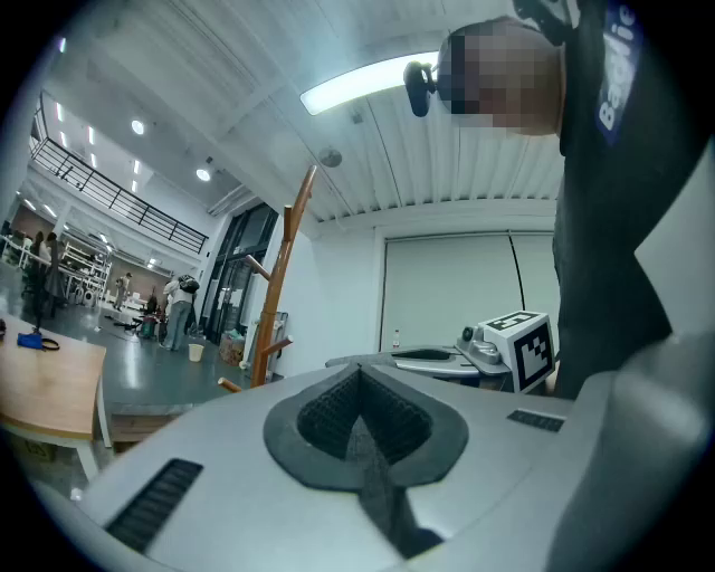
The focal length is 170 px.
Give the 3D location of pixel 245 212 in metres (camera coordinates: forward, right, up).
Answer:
(4.425, -3.492, 2.207)

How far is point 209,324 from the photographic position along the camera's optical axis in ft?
11.61

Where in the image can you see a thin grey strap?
(373,480)

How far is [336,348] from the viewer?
2019 mm

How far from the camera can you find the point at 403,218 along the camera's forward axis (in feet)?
6.88

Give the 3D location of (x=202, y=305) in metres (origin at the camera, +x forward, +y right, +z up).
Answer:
(3.866, -4.519, -0.627)

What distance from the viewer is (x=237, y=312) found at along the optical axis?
10.784ft

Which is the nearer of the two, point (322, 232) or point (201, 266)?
point (322, 232)

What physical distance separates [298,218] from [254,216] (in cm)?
503.0

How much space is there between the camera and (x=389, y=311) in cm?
207.8

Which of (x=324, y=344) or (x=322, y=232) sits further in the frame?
(x=322, y=232)

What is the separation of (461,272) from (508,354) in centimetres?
214.2

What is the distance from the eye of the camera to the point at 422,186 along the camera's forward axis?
1.75 metres

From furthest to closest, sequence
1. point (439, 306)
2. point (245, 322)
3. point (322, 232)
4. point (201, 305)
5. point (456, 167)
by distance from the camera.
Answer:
point (201, 305), point (245, 322), point (322, 232), point (439, 306), point (456, 167)

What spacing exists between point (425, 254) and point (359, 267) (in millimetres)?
902

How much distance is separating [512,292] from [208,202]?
26.039 feet

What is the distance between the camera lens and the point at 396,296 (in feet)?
6.91

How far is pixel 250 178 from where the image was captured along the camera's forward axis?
1478 mm
